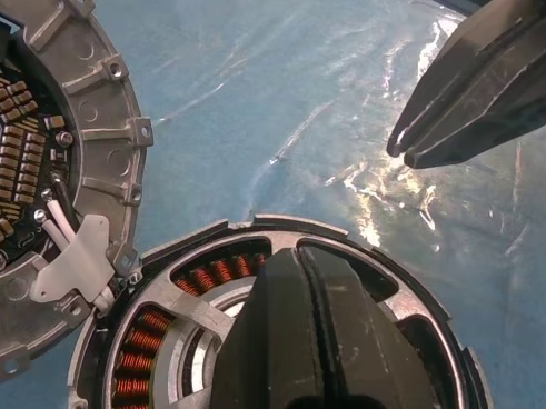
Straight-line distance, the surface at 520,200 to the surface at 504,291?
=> 2.4 in
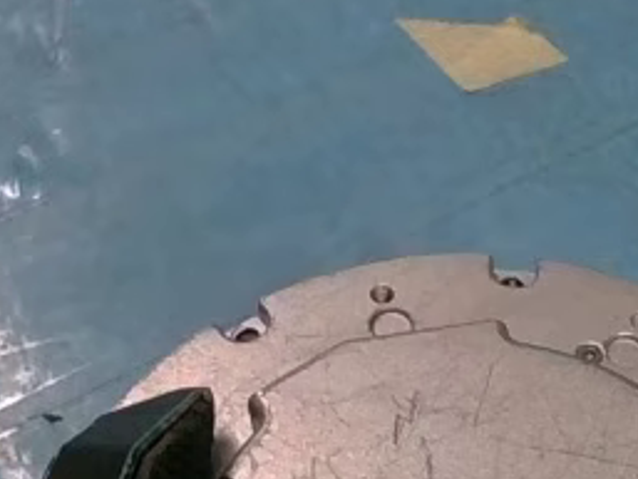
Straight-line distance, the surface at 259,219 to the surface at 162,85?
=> 1.7 in
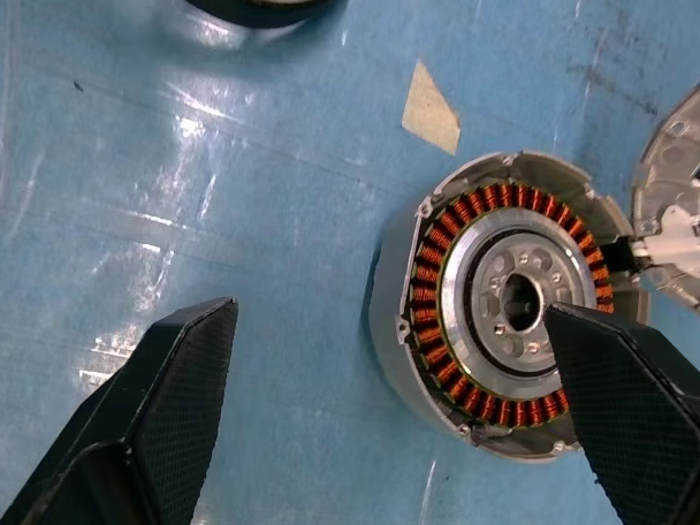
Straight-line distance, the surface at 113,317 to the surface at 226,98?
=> 3.0 in
